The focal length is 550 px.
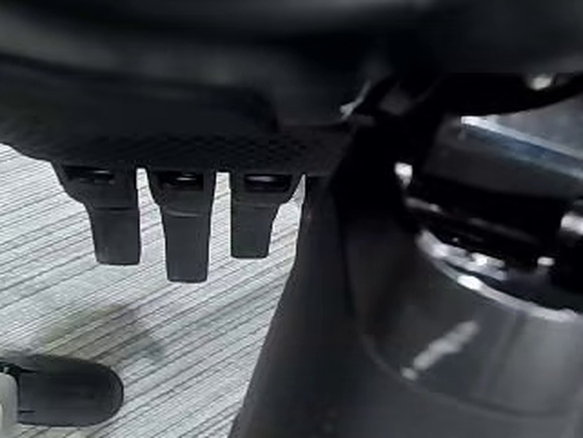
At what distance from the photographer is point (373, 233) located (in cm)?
7.4

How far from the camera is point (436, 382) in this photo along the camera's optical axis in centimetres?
7.3

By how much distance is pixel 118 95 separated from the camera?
0.213 feet

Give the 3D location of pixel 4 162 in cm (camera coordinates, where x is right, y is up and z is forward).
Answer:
(-30.9, 6.0, 57.9)

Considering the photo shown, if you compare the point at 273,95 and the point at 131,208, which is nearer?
the point at 273,95

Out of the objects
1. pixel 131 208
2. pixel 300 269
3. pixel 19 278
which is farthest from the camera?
pixel 19 278

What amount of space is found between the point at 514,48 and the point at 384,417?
49 mm

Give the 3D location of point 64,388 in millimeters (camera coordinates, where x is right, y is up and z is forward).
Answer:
(-221, -164, 509)

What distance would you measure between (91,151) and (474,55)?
55 mm

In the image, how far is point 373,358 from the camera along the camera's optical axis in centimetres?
7.5

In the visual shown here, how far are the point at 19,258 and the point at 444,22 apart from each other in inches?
23.54

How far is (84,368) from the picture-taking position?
1.754ft

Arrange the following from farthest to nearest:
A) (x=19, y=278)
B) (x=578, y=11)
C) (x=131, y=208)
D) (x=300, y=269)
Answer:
(x=19, y=278) > (x=131, y=208) > (x=300, y=269) > (x=578, y=11)

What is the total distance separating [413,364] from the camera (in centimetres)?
7.3

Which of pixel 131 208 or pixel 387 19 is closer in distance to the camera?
pixel 387 19

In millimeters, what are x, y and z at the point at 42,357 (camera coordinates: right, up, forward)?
(-260, -144, 548)

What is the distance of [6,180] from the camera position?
1.892ft

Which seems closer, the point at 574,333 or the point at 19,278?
the point at 574,333

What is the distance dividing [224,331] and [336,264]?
58.7 centimetres

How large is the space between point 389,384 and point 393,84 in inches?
1.54

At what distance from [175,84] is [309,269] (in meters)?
0.036

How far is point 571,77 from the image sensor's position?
0.066m

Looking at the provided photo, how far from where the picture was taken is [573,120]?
0.068 meters
